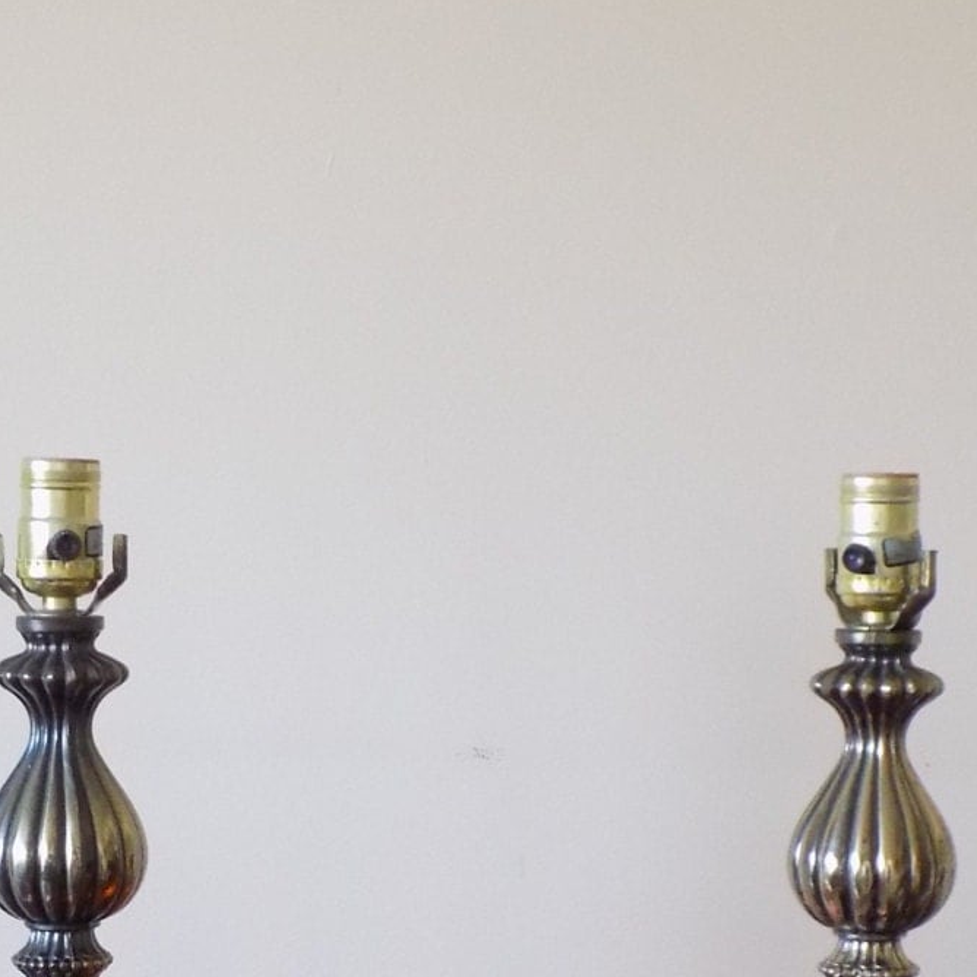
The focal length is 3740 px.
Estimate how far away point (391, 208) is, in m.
1.67
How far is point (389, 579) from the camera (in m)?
1.70
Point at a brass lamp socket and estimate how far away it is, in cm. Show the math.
Position in the image: (879, 550)
Edge pixels: (878, 629), (882, 471)
Apparent size = √((882 − 878)² + (629 − 471)²) = 158 px
Actual size ≈ 6.3 cm
Depth = focal length × actual size / apparent size = 3740 × 6.3 / 158 = 149.1 cm
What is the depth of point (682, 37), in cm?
166.6
